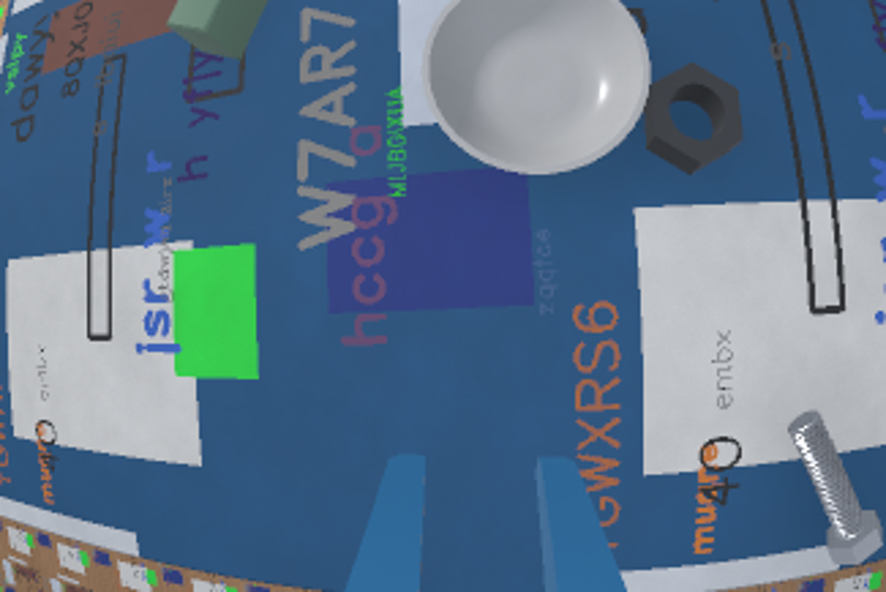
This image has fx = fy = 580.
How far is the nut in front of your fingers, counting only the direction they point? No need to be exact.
approx. 16 centimetres
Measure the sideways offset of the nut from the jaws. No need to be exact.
11 centimetres right
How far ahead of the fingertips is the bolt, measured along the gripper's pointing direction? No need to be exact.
approx. 4 centimetres
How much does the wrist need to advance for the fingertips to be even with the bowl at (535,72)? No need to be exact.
approx. 18 centimetres
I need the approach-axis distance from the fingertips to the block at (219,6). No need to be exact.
approx. 20 centimetres
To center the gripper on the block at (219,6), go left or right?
left
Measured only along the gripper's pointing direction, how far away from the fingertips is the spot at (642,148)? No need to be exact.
approx. 16 centimetres
